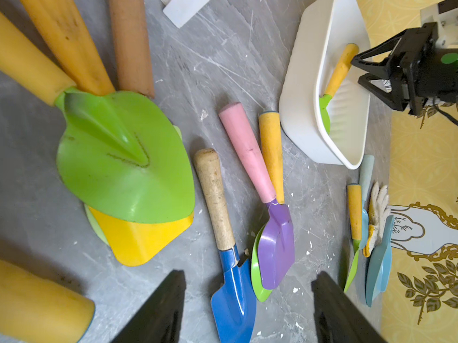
gripper move toward the yellow handle at (16, 56)	Left 4.2 inches / up 3.3 inches / forward 1.9 inches
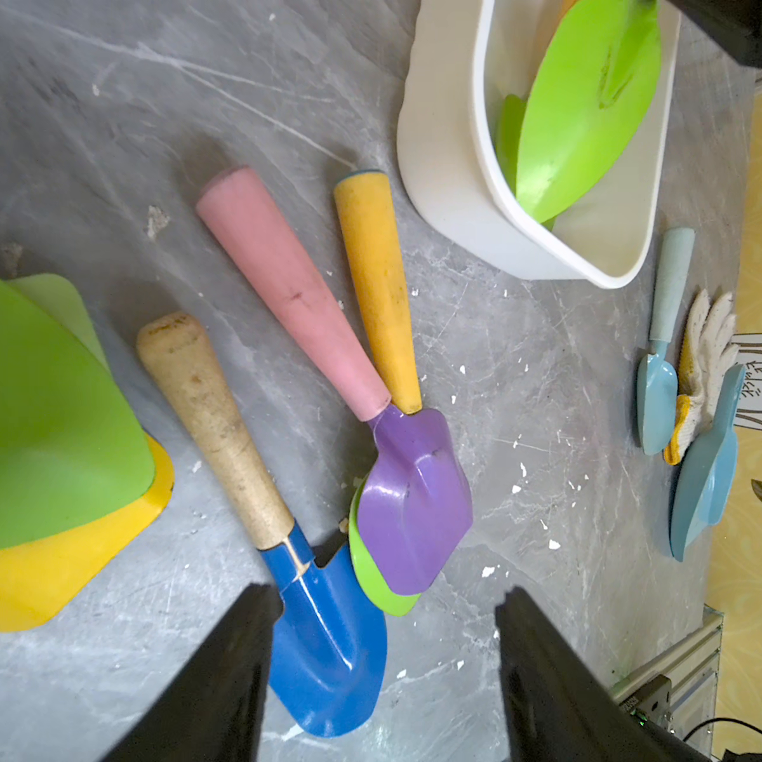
gripper move toward the blue shovel at (329, 630)	Left 0.8 inches / down 4.0 inches / forward 2.4 inches
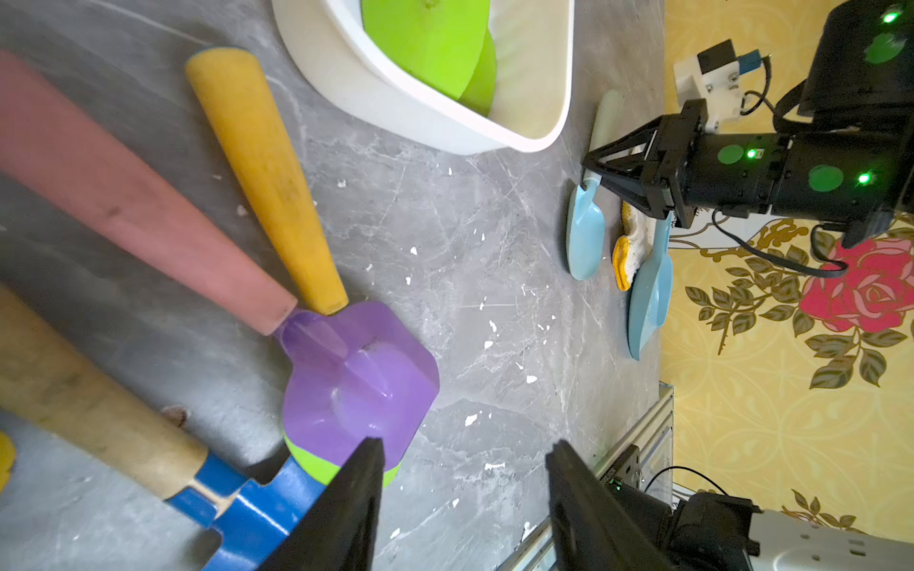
gripper move toward the pink handle at (163, 224)	Left 3.6 inches / up 2.2 inches / forward 1.3 inches
